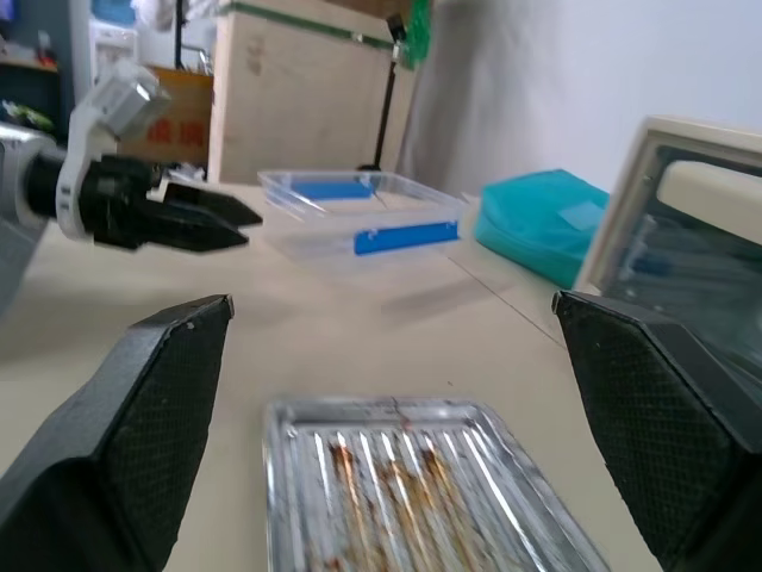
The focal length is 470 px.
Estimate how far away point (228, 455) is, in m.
0.229
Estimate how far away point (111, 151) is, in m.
0.298
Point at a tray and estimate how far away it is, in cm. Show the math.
Pixel: (382, 485)
Opposite edges: (268, 485), (548, 485)
Apparent size = 548 - 268 = 280 px
Physical size ≈ 14.0 cm
Distance = focal length · physical size / apparent size = 470 · 14.0 / 280 = 23.5 cm
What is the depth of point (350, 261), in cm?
49.4
